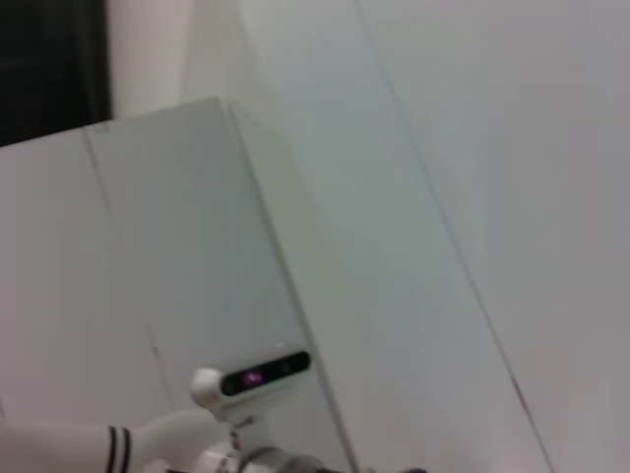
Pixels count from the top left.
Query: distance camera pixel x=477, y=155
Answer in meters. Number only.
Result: 0.706
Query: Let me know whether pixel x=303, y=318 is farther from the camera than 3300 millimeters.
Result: no
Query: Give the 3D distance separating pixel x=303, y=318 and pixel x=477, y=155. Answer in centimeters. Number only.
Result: 96.5
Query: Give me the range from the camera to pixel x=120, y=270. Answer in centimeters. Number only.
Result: 161.8
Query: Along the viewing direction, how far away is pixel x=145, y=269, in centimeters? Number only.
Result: 162.8
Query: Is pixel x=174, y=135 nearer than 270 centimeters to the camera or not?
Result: yes
